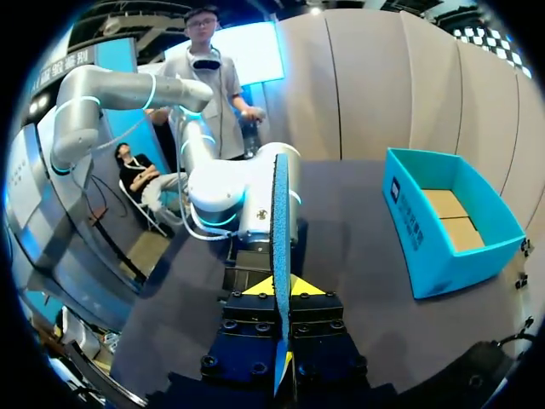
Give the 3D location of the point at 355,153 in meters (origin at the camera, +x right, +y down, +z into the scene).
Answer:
(0.698, -0.550, 1.615)

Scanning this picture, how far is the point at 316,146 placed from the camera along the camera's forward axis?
176.9 centimetres

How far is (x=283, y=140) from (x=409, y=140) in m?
1.315

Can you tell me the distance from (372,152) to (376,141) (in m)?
0.124

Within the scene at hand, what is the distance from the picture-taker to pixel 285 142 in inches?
74.76

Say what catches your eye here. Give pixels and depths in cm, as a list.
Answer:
- bench [358,282]: 30.3 cm
- insole [281,231]: 9.4 cm
- shoebox [426,247]: 23.0 cm

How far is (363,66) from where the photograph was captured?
40.97 inches

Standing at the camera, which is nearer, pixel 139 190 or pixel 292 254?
pixel 292 254

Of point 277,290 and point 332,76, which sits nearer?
point 277,290

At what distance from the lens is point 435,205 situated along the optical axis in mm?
401

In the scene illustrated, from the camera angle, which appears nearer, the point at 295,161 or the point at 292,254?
the point at 295,161

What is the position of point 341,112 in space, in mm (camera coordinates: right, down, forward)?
(524, -894, 1414)

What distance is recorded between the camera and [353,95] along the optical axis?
49.41 inches

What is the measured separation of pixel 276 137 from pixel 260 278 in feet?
6.263

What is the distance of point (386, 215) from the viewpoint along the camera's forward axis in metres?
0.424

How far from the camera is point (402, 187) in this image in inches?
13.47

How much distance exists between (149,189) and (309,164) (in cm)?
161.8

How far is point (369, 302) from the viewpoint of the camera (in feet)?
0.871
